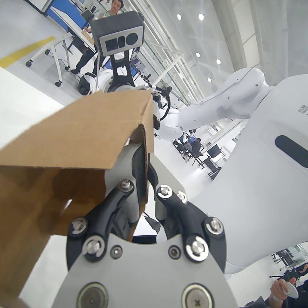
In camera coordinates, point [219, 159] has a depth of 524 centimeters.
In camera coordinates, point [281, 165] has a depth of 24 centimeters.
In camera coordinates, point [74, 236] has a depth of 6 centimeters.
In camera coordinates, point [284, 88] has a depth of 26 centimeters.
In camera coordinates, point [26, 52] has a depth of 173 centimeters.
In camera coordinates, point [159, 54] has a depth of 503 centimeters.
